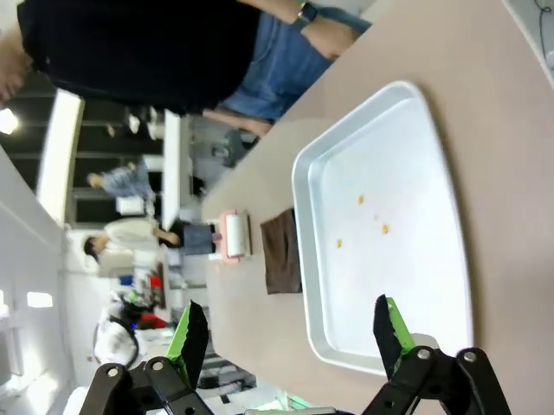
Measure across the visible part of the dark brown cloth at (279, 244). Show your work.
Physical size ≈ 15.5 cm
Edge pixels: (277, 216), (284, 292)
Size in the image = √((284 - 277)² + (292 - 216)²) = 76 px
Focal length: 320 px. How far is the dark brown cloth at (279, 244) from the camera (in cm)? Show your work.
Distance = focal length × physical size / size in the image = 320 × 15.5 / 76 = 65.3 cm
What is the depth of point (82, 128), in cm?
433.4
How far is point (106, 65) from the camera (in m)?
0.53
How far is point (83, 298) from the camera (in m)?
4.37
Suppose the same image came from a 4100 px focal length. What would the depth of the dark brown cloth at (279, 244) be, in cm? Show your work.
Distance = focal length × physical size / size in the image = 4100 × 15.5 / 76 = 836.2 cm
